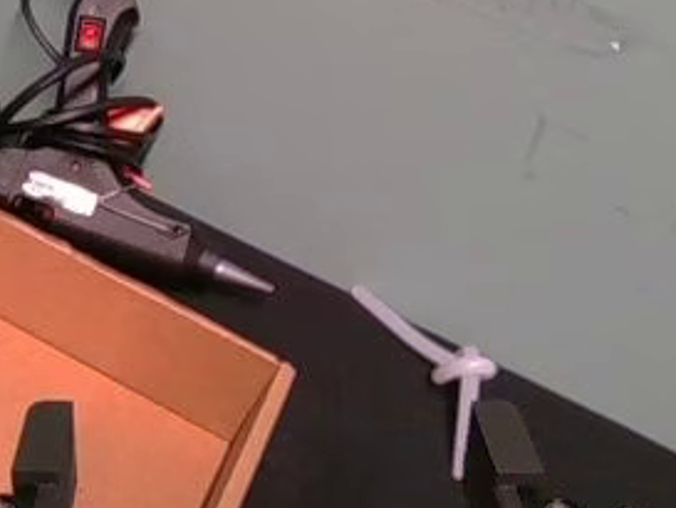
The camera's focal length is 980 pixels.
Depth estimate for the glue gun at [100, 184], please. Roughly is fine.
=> 15 inches
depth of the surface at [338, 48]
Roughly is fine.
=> 15 inches
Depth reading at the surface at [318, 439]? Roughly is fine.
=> 14 inches
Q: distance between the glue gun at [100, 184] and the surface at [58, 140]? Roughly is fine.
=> 1 inch
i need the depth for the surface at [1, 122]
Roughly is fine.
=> 14 inches
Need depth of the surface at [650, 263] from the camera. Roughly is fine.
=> 16 inches
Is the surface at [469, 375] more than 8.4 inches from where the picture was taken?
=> yep
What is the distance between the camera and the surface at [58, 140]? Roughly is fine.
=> 15 inches
